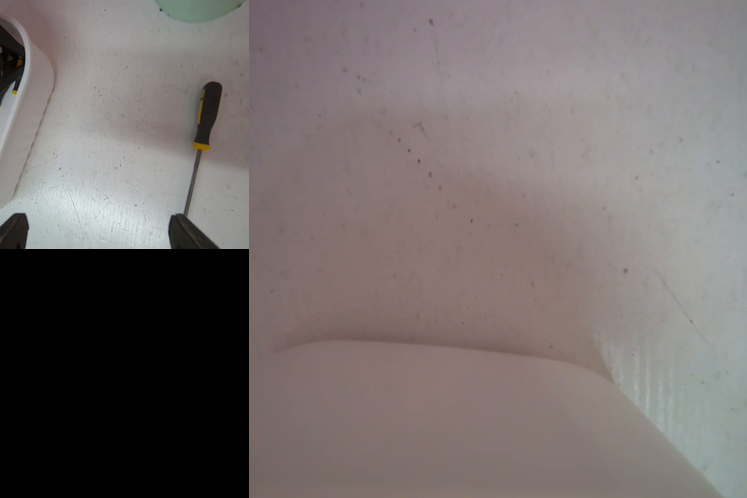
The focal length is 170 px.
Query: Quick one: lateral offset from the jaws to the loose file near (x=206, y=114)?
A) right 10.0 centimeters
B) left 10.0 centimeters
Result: A
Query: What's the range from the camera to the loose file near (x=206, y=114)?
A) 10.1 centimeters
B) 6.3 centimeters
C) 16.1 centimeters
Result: C
